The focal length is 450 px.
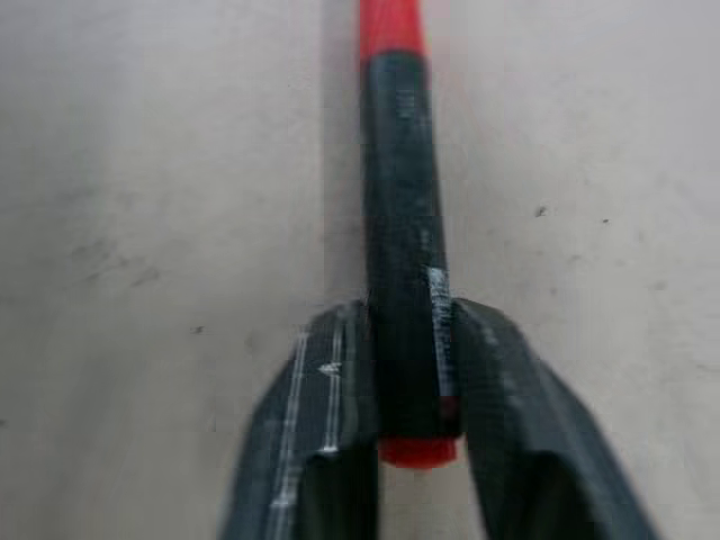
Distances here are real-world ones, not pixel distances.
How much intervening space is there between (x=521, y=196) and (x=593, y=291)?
0.031m

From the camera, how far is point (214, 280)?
104 millimetres

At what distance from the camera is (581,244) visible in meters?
0.118

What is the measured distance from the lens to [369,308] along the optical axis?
95 mm

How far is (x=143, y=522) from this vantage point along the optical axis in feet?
0.277

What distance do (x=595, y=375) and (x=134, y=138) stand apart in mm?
129

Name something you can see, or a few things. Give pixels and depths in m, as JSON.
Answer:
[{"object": "red marker", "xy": [399, 214], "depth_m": 0.096}]

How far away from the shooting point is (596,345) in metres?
0.111

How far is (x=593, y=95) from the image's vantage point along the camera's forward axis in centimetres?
12.9

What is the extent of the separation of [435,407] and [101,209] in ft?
0.291

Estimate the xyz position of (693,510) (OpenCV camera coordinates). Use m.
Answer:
(0.077, 0.054, 0.099)

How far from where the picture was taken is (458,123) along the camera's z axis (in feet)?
0.402

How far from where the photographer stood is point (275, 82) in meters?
0.120

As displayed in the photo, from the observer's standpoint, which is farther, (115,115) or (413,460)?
(115,115)

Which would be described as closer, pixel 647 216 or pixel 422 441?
pixel 422 441

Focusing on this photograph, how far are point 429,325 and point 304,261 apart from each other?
3.5 centimetres

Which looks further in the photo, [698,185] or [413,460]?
[698,185]

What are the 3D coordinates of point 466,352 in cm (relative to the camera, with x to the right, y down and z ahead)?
(2.1, 1.5, 8.3)
